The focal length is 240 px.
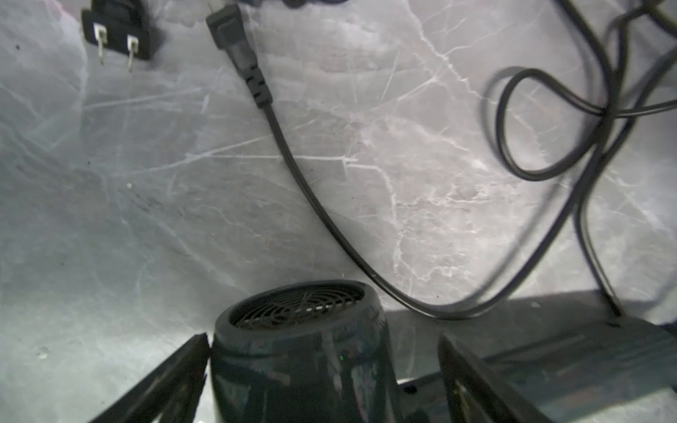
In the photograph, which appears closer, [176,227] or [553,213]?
[176,227]

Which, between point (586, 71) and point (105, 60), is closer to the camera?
point (105, 60)

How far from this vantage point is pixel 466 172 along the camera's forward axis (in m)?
0.151

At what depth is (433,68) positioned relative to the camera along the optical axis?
0.499 ft

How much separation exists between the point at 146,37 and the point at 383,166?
0.481 feet

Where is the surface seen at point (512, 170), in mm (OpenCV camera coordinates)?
(121, -26, 154)

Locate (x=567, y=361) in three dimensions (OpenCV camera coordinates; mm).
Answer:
(127, 74, 125)

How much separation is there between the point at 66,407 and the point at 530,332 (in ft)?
0.893

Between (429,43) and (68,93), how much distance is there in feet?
0.708

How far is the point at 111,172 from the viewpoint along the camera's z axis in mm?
133

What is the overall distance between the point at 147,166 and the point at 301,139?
88 millimetres

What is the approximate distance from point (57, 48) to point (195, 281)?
14.6 cm

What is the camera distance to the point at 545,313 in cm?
15.2

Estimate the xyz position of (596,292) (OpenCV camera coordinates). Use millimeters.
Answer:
(179, 49, 156)

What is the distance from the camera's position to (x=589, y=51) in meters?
0.163

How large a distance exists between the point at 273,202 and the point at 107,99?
10.7 centimetres

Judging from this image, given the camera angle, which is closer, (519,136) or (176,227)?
(176,227)

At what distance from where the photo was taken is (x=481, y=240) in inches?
5.92

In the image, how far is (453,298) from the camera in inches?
5.79

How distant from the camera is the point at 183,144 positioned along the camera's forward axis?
13.6cm

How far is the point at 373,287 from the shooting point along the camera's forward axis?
0.143m
